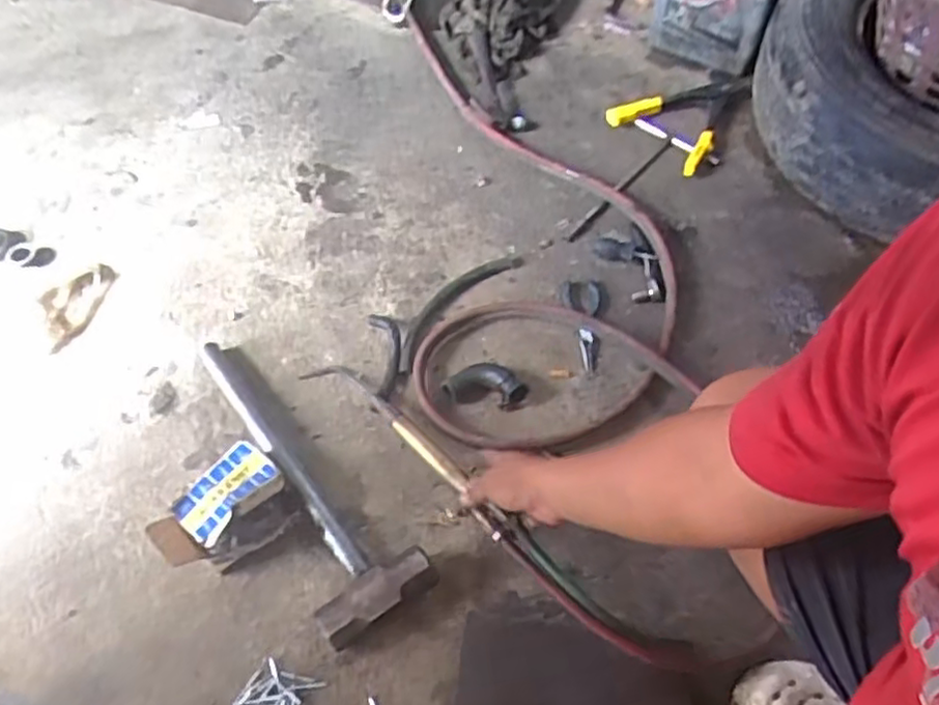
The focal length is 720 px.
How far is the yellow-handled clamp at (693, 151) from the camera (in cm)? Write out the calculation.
Endpoints: (624, 103), (717, 165)
Real size: about 22.5 cm
Apparent size = sqrt((717 - 624)^2 + (165 - 103)^2) = 112 px
Distance from the camera = focal length * real size / apparent size = 720 * 22.5 / 112 = 144.6 cm
